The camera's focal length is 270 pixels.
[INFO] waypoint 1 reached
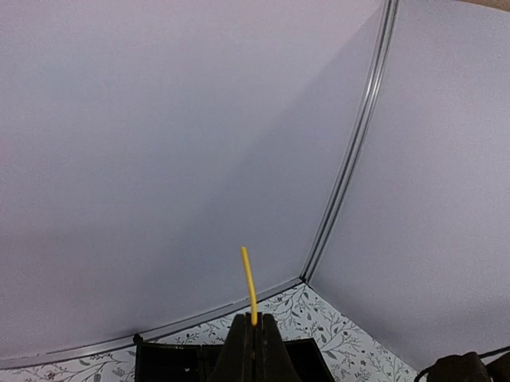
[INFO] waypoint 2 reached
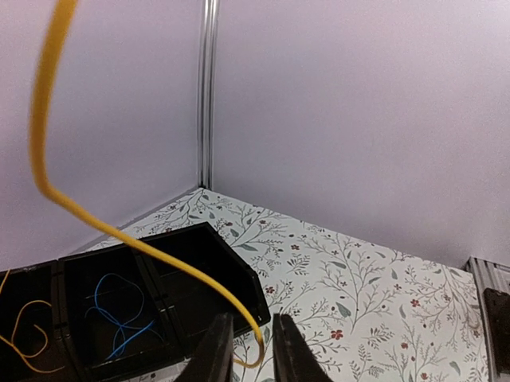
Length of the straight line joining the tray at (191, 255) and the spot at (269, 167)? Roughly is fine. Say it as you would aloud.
Thirty-three centimetres
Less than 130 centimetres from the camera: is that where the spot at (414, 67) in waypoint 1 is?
Yes
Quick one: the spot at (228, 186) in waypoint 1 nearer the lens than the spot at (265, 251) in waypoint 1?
Yes
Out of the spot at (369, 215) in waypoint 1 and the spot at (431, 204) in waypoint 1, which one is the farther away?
The spot at (369, 215) in waypoint 1
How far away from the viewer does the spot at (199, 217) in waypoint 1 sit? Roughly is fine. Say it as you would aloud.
Forty-nine centimetres
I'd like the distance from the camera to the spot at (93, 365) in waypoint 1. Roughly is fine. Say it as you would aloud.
Thirty-nine centimetres
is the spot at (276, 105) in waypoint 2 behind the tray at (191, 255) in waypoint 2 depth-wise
Yes
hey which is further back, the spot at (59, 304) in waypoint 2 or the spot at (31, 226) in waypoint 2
The spot at (31, 226) in waypoint 2
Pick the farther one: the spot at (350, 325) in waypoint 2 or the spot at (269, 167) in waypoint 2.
The spot at (269, 167) in waypoint 2
